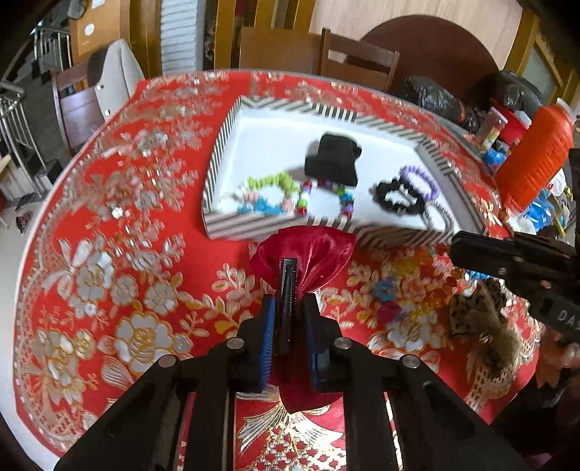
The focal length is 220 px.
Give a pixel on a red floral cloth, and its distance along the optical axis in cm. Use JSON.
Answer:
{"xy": [109, 254], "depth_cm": 15.6}

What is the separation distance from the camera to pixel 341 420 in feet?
0.393

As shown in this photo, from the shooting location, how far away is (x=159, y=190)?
0.204 meters

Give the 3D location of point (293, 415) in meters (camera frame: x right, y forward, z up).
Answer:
(0.002, 0.119, -0.118)

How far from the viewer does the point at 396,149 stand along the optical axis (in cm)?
32.8

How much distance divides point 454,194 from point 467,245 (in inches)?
8.92

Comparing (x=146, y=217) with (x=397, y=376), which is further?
(x=146, y=217)

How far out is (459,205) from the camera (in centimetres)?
25.9

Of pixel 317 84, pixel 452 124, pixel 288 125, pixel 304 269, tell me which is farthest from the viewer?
pixel 452 124

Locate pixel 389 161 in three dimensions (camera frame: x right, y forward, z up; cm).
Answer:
(15.1, 29.9, 12.5)

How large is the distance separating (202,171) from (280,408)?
0.779 feet

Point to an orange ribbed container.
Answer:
[533, 156]

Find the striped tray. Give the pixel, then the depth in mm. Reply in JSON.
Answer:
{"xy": [225, 145], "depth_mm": 224}

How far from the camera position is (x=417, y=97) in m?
0.672

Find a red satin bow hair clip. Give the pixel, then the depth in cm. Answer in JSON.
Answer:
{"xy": [308, 254], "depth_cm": 12.8}

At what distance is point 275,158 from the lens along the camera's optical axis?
25.1 cm

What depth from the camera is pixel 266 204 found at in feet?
0.669

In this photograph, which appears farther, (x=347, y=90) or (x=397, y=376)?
(x=347, y=90)

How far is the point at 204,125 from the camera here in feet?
0.931

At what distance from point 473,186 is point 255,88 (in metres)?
0.512
